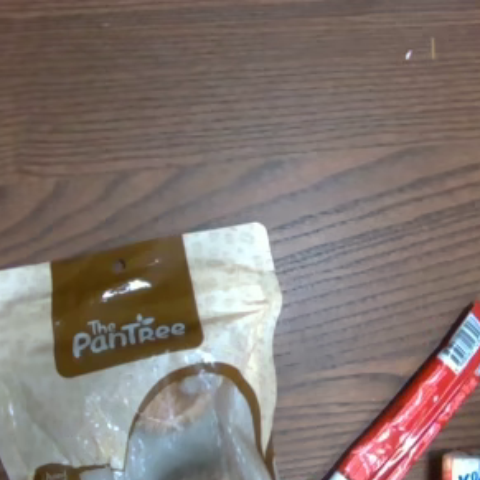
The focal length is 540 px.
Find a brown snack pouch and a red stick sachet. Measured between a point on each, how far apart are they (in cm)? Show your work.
Brown snack pouch: pixel (119, 352), depth ≈ 25.3 cm
Red stick sachet: pixel (393, 442), depth ≈ 28.8 cm
Difference in the image plane ≈ 14.7 cm
Depth difference = 28.8 − 25.3 = 3.5 cm
Total distance = √(difference in the image plane² + depth difference²) = √(14.7² + 3.5²) = 15.1 cm
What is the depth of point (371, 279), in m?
0.303
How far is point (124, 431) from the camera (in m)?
0.254
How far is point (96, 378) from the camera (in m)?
0.250
